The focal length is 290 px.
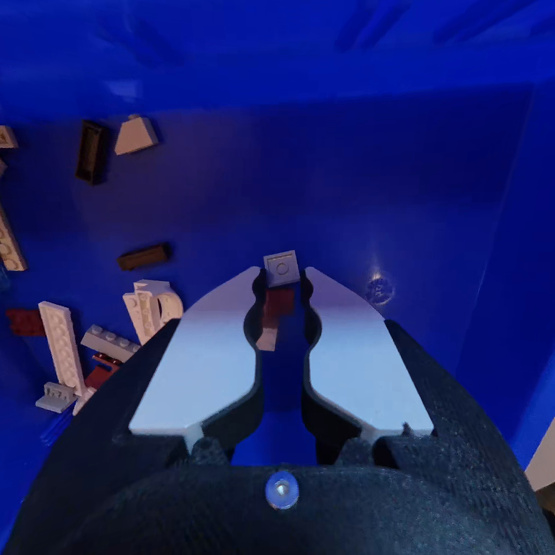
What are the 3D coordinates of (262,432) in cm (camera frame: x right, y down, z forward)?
(-1.0, 11.0, 19.9)

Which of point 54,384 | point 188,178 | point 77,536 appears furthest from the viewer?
point 54,384

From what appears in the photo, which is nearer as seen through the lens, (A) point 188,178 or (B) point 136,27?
(B) point 136,27

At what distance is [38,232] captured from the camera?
14.5cm

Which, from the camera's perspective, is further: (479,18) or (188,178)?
(188,178)

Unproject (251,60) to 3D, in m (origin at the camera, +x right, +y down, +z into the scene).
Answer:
(-0.006, -0.054, 0.076)

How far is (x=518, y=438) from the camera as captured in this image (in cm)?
14.0

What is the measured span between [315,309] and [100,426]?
6.6cm

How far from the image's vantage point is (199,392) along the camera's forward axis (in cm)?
7.0

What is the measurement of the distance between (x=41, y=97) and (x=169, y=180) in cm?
4.9

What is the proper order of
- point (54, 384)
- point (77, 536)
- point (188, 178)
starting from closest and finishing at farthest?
point (77, 536) → point (188, 178) → point (54, 384)

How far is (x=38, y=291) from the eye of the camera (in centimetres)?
16.0

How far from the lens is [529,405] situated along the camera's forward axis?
131 mm

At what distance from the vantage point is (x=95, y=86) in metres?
0.087

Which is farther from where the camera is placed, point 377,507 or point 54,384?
point 54,384

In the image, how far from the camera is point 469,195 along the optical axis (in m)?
0.136

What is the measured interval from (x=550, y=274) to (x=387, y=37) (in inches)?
4.47

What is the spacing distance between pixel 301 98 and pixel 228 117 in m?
0.031

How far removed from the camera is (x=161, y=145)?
5.06 inches

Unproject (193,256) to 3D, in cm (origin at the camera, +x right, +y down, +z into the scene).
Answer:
(-4.2, -1.0, 15.0)

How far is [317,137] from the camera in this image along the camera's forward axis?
0.415 feet

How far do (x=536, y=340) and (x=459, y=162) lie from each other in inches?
3.38

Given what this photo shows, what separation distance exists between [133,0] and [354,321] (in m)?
0.087
